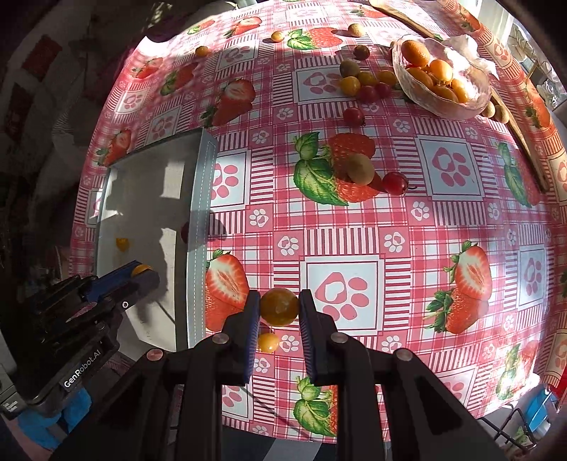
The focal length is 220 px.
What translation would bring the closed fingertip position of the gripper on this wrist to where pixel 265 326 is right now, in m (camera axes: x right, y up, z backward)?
(-0.014, -0.047, -0.077)

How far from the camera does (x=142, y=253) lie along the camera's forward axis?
25.8 centimetres

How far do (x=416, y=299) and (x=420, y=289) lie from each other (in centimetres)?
1.0

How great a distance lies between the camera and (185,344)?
226 mm

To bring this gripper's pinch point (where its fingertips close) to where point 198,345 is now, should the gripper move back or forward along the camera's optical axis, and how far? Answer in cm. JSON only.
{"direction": "back", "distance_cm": 5.5}

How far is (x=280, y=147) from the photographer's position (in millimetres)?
220

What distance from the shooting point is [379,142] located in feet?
0.622

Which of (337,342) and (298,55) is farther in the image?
(298,55)

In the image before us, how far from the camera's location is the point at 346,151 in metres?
0.199

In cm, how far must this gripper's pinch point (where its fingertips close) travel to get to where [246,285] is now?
9.2

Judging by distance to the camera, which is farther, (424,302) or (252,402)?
(252,402)

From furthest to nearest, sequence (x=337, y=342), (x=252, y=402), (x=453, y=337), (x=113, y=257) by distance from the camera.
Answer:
(x=113, y=257)
(x=252, y=402)
(x=453, y=337)
(x=337, y=342)

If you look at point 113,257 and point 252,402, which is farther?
point 113,257

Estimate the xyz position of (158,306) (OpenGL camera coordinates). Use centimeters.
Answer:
(-15.3, -8.3, -24.2)

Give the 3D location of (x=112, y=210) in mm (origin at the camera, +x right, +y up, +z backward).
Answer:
(-277, 53, -286)

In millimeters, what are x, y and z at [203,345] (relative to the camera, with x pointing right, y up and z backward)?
(-29, -40, -74)

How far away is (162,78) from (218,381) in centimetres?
52.5

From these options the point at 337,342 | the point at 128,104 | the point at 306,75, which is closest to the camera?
the point at 337,342

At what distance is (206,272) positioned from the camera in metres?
0.227

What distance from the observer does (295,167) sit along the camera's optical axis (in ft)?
0.698

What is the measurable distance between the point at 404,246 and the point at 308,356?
14.6cm

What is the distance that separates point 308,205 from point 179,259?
15.8 cm

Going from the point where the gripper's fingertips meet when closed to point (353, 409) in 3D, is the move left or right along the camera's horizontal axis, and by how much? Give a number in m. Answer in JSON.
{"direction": "right", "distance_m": 0.020}

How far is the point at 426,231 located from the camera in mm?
169

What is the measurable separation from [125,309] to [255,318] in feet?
0.327

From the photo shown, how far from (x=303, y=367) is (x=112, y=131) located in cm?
51.9

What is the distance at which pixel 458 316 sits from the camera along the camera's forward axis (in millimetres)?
148
